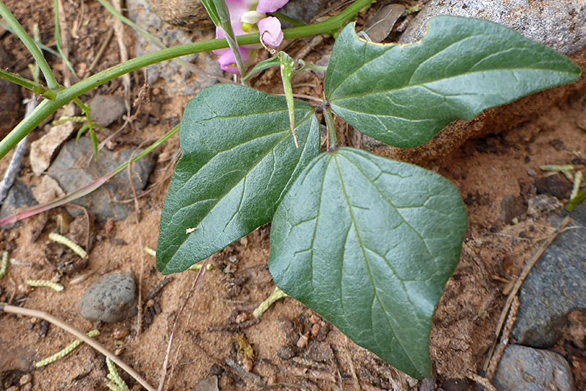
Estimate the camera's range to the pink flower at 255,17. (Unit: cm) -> 14.9 centimetres
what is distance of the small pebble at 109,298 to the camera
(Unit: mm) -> 154 millimetres
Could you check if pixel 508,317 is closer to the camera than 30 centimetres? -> Yes
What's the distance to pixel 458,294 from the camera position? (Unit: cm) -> 14.6 centimetres
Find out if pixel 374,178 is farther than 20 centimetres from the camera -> No
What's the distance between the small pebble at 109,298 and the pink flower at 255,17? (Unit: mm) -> 86 millimetres
